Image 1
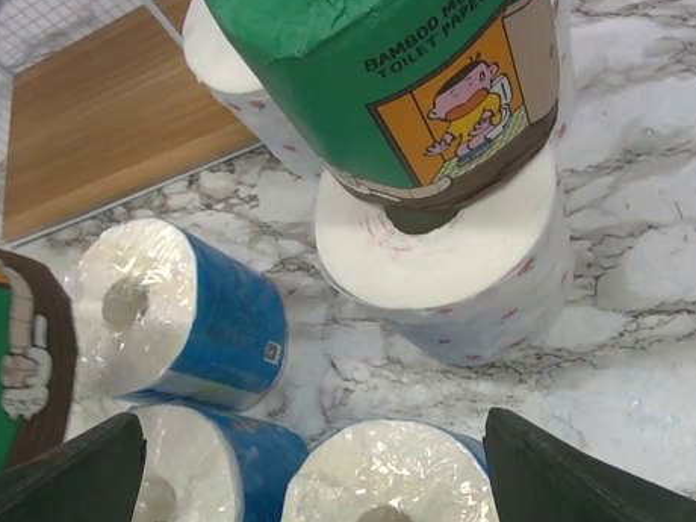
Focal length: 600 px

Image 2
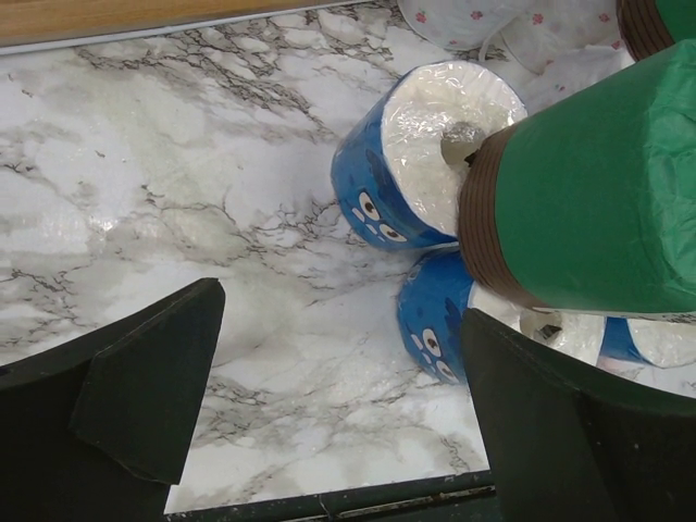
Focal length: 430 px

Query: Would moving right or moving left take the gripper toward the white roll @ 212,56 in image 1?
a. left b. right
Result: a
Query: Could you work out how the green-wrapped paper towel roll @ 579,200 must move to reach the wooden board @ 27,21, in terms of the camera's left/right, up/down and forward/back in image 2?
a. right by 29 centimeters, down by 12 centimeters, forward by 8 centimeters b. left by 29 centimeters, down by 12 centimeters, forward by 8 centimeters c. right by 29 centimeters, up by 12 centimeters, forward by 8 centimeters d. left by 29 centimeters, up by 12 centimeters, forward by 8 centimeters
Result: d
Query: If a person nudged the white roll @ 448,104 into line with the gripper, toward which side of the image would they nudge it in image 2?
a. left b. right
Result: a
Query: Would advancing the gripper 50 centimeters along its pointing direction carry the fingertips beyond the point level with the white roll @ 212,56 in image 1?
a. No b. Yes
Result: b
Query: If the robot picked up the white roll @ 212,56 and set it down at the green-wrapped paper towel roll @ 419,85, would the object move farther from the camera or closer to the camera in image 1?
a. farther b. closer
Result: b
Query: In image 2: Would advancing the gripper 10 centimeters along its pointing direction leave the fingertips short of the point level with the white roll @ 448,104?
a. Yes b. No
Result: a
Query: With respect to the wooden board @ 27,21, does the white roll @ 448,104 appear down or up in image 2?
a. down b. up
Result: a
